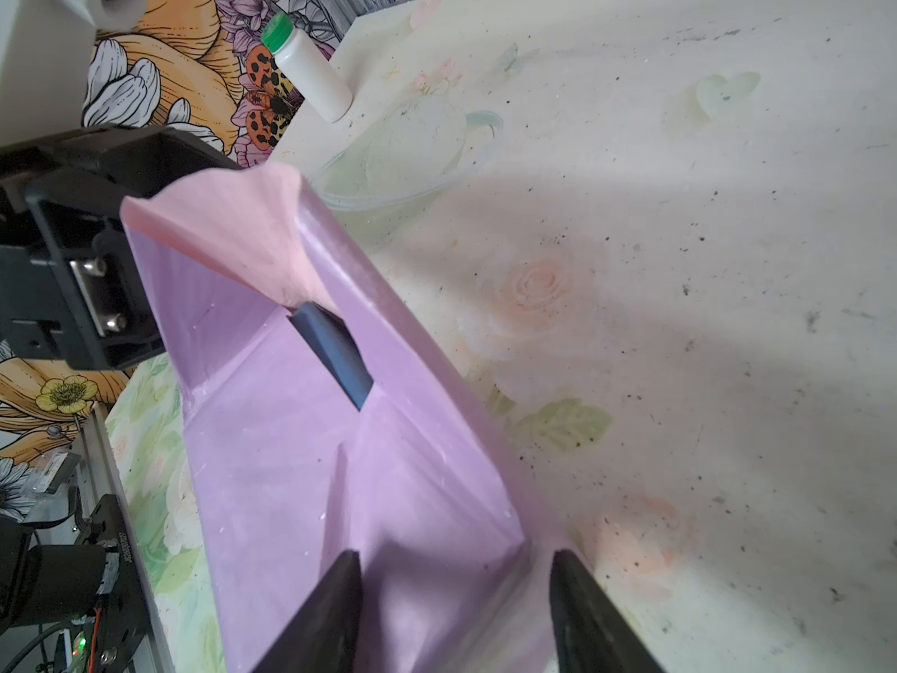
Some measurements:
Side offset from my fingertips to the gift box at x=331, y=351 in cm? Round it. Digits only. Count right as positive. Answer: -4
How far does the TCP still need to travel forward to reach the level of the gift box in cm? Round it. Digits only. Answer: 5
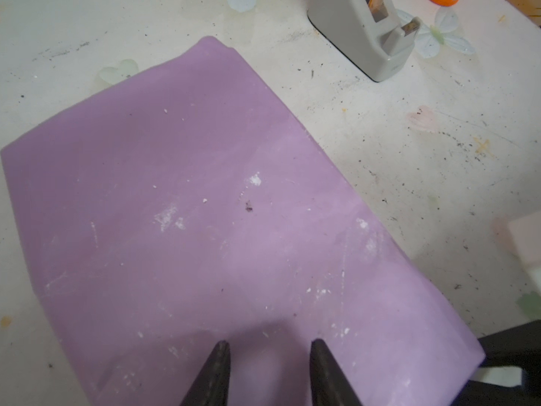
Side offset from my fingertips to the paper at x=194, y=230 in cm? Round it. Digits only. Use signs: + is right. Answer: -3
How far does the TCP still need to travel forward to reach the level of the paper at x=194, y=230 in cm? Round it. Digits only. Answer: 3
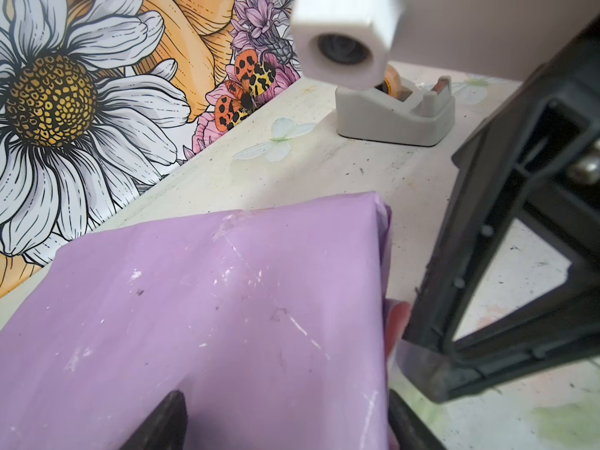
Side offset from my fingertips to the grey tape dispenser at x=394, y=115 in cm? Round it. Digits only. Positive means right. Answer: 11
How far does the TCP still need to travel forward to reach the level of the grey tape dispenser at x=394, y=115 in cm? Round it. Digits only. Answer: 25
